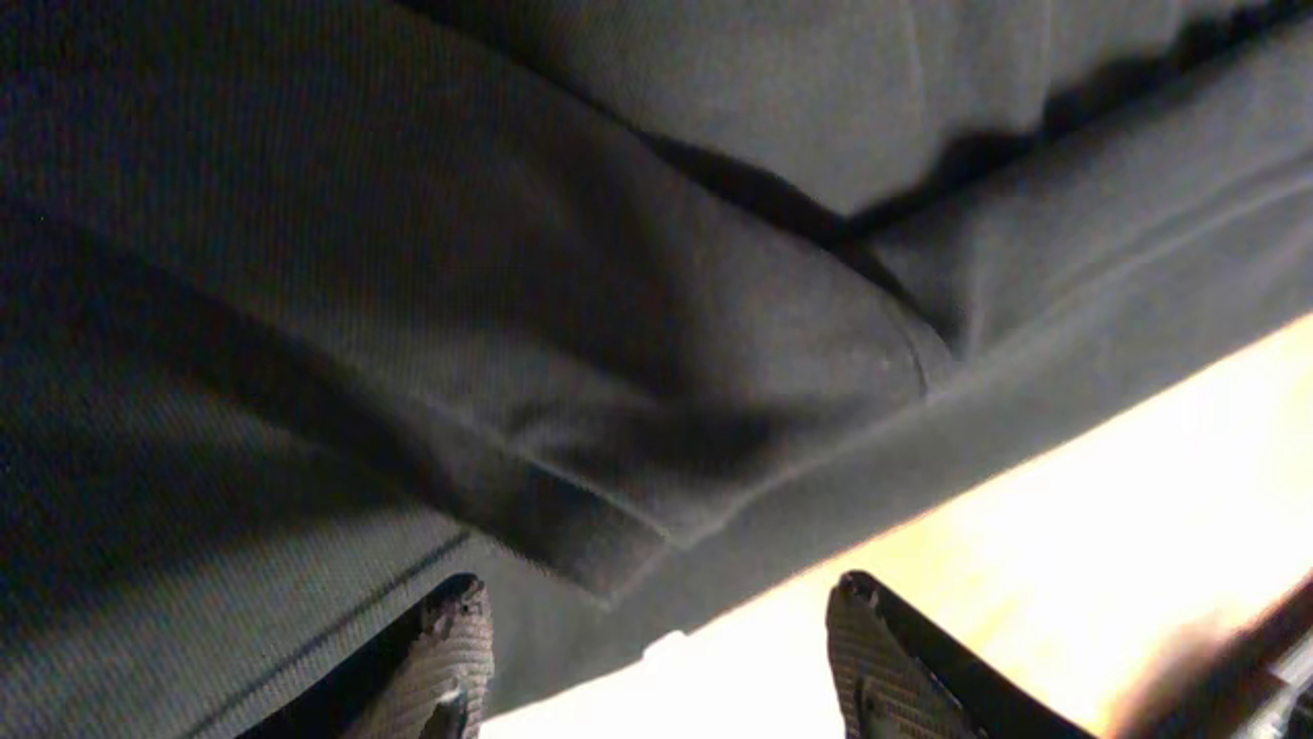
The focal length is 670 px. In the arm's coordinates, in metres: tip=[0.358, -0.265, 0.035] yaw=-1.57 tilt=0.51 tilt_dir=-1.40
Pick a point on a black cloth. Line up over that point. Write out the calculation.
Black cloth: at (421, 345)
Going straight down, the gripper lands at: (582, 511)
Gap right in the image ≈ -0.023 m
Gap up in the image ≈ 0.034 m
Image right, in the arm's axes = (cos(yaw), sin(yaw)) = (cos(-1.57), sin(-1.57)) = (0.001, -1.000)
Image up, in the arm's axes = (-sin(yaw), cos(yaw)) = (1.000, 0.001)
Move = gap right · image right + gap up · image up = -0.023 · (0.001, -1.000) + 0.034 · (1.000, 0.001) = (0.034, 0.023) m
New position = tip + move = (0.358, -0.265) + (0.034, 0.023) = (0.392, -0.242) m
Length of the move = √(0.034² + 0.023²) = 0.041 m
Lined up already (within 0.02 m)? 0.041 ≥ 0.02, so no
